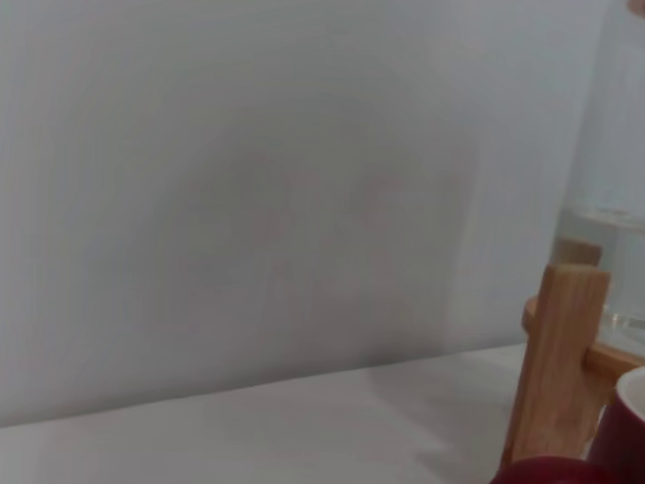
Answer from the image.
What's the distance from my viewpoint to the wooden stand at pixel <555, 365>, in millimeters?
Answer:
319
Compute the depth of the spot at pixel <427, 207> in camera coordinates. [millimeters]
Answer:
507
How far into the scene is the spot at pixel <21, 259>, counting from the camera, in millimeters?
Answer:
344
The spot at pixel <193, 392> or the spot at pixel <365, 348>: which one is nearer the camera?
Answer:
spot at pixel <193, 392>
